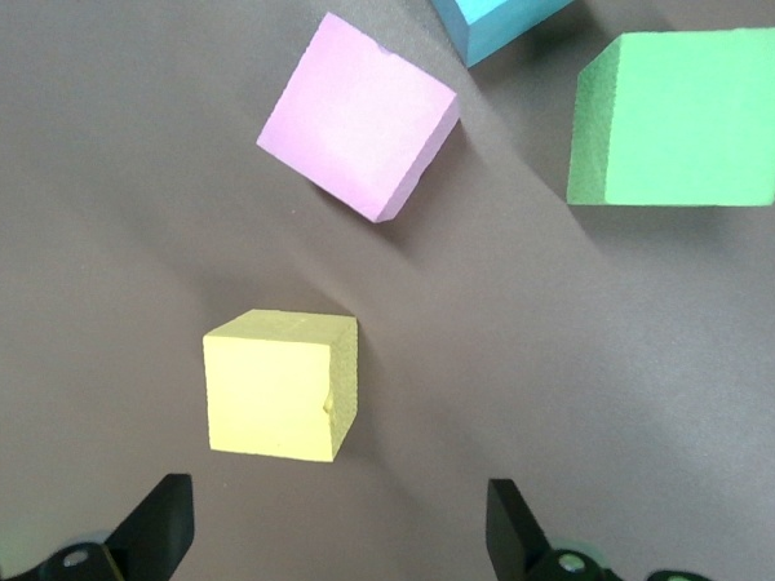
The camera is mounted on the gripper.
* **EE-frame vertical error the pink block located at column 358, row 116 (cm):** up 13.9
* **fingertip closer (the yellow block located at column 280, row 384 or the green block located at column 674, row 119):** yellow block
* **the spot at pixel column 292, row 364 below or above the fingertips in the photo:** above
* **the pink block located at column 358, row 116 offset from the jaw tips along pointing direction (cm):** 5.1
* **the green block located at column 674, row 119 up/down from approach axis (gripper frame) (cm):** up 13.2
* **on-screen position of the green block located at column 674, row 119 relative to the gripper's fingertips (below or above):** above
